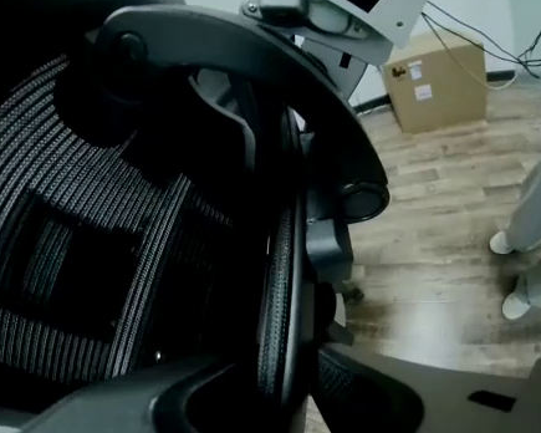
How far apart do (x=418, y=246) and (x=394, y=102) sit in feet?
3.543

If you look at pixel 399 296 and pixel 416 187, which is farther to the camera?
pixel 416 187

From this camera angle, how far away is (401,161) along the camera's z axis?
1.173 meters

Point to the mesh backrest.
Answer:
[71, 246]

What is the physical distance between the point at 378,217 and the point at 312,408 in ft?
3.881

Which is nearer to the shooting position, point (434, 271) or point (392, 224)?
point (434, 271)

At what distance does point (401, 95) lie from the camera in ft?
3.536

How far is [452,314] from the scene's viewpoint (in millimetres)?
543

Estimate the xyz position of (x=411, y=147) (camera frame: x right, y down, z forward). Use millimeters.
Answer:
(1018, -555, 1181)

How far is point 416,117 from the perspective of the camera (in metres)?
1.139

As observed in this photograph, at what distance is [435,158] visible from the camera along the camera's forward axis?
100.5cm

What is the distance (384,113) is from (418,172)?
0.867 m

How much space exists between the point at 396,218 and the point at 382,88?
4.630 ft

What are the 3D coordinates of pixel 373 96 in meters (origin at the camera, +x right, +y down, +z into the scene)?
(0.980, -1.230, 1.607)

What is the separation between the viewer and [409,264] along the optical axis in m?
0.799

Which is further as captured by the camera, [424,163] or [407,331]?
[424,163]

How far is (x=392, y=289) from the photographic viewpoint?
788mm

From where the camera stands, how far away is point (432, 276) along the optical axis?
69.2 cm
